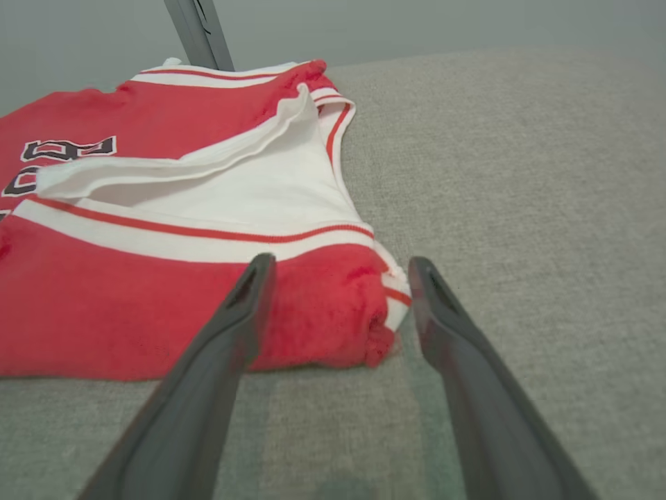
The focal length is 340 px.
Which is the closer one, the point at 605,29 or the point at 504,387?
the point at 504,387

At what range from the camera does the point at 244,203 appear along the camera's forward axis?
14.7 centimetres

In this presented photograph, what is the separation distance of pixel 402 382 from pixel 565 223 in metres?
0.097

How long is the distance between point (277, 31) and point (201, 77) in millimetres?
307

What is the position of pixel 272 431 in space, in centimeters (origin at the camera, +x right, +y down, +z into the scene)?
(-1.8, 5.3, 9.9)

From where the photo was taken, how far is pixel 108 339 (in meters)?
0.117

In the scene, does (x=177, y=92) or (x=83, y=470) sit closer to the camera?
(x=83, y=470)

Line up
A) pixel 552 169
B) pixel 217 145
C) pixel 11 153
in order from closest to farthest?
1. pixel 552 169
2. pixel 217 145
3. pixel 11 153

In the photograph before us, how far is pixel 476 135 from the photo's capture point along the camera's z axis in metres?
0.179

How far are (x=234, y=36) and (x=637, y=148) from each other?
51.8 centimetres

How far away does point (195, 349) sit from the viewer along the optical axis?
7.4 centimetres

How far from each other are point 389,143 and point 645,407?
15.0cm

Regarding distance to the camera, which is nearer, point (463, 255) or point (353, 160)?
point (463, 255)

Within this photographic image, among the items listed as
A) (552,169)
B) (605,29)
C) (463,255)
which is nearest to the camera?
(463,255)

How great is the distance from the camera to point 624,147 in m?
0.165

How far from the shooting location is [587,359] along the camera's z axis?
0.339 ft

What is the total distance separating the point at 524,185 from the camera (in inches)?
5.99

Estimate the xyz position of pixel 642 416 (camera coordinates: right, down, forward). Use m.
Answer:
(0.091, 0.049, 0.093)

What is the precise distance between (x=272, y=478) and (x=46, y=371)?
0.279ft

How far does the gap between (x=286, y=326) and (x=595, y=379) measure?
97 millimetres

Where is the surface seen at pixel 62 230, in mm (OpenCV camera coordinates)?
(-114, -8, 144)

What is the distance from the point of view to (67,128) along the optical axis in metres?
0.227

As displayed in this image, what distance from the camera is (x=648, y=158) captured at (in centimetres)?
15.9
